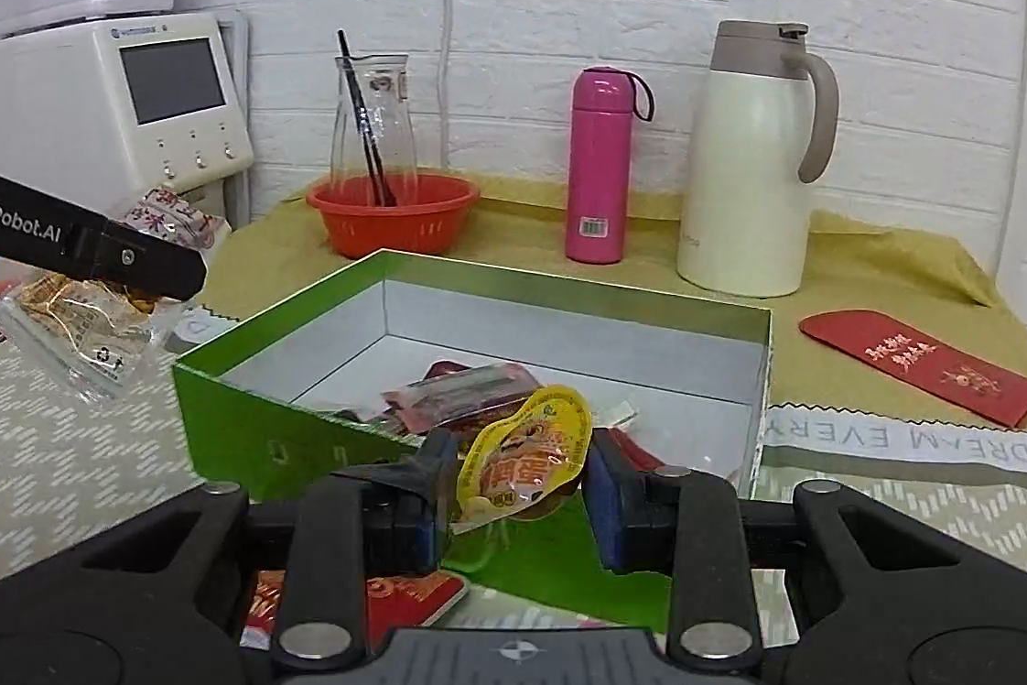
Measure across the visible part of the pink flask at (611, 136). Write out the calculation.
Real size ≈ 20.0 cm
Endpoints: (604, 263), (615, 69)
Apparent size = sqrt((615 - 604)^2 + (263 - 69)^2) = 194 px
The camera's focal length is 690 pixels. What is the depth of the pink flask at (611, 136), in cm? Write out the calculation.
Depth = focal length * real size / apparent size = 690 * 20.0 / 194 = 71.1 cm
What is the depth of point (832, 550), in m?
0.071
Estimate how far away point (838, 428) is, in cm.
39.4
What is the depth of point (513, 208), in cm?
78.9
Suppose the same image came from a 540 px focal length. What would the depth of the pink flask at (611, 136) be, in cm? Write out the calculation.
Depth = focal length * real size / apparent size = 540 * 20.0 / 194 = 55.7 cm
